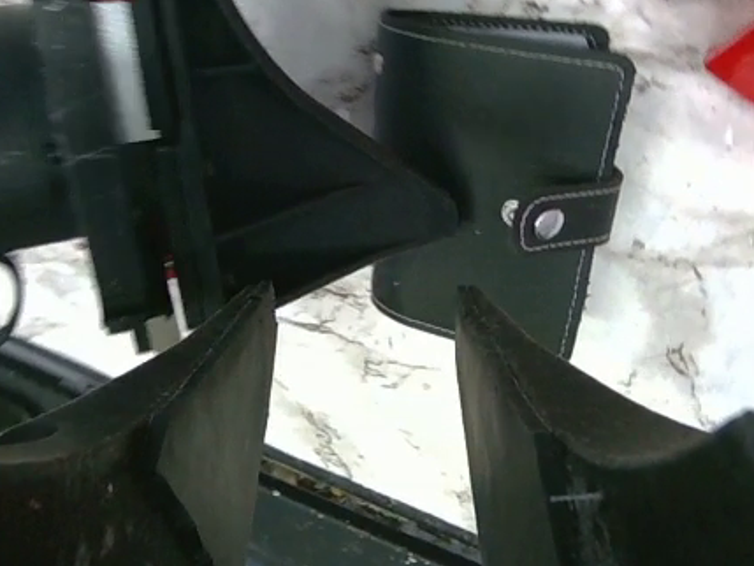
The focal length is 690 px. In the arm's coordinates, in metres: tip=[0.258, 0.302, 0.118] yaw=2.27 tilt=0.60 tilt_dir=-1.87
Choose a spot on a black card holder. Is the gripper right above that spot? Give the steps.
Black card holder: at (503, 109)
Where the gripper would land: (446, 204)
Error right in the picture ≈ 0.013 m
Error up in the picture ≈ 0.027 m
Picture right, in the arm's axes = (cos(yaw), sin(yaw)) = (cos(2.27), sin(2.27)) = (-0.644, 0.765)
Picture up, in the arm's axes = (-sin(yaw), cos(yaw)) = (-0.765, -0.644)
Move = error right * picture right + error up * picture up = 0.013 * (-0.644, 0.765) + 0.027 * (-0.765, -0.644) = (-0.029, -0.007) m
Goal = tip + move = (0.258, 0.302) + (-0.029, -0.007) = (0.229, 0.295) m
Distance to move = sqrt((-0.029)^2 + (-0.007)^2) = 0.030 m
Lined up (within 0.02 m)? 0.030 >= 0.02, so no
